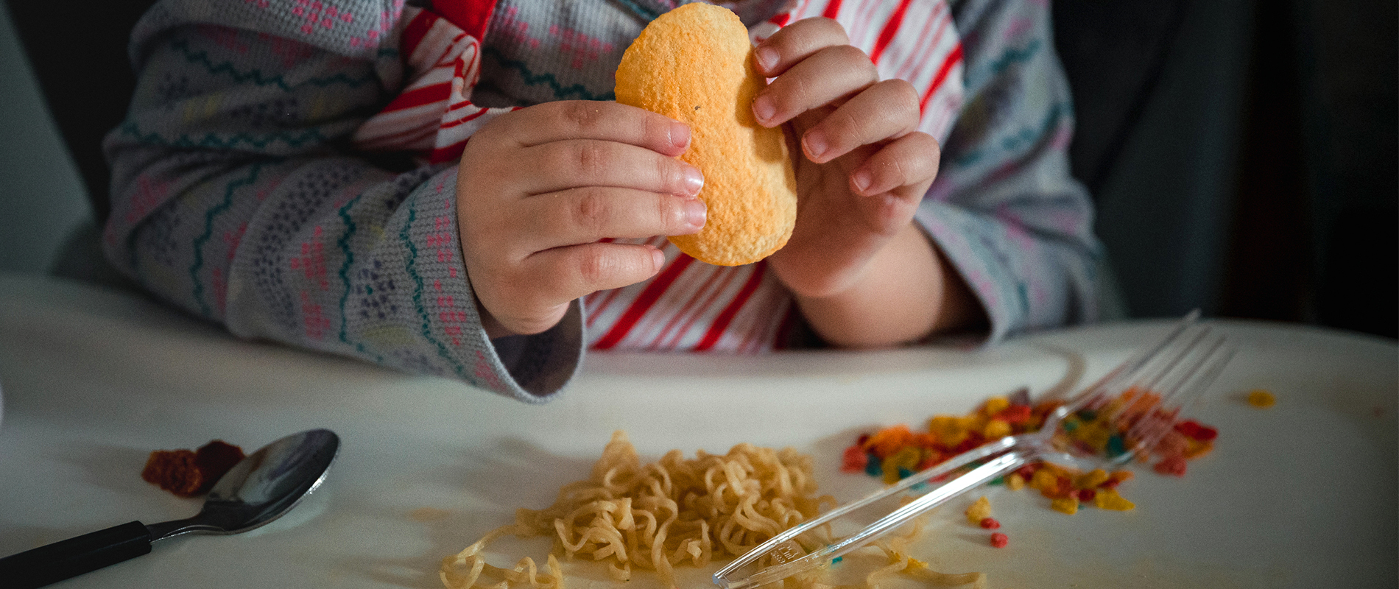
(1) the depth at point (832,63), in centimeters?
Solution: 25.8 centimeters.
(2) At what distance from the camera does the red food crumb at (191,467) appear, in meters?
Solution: 0.277 meters.
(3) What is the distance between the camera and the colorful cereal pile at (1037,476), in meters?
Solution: 0.294 meters.
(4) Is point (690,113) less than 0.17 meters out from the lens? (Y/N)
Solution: N.
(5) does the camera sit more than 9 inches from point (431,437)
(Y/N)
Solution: Y.
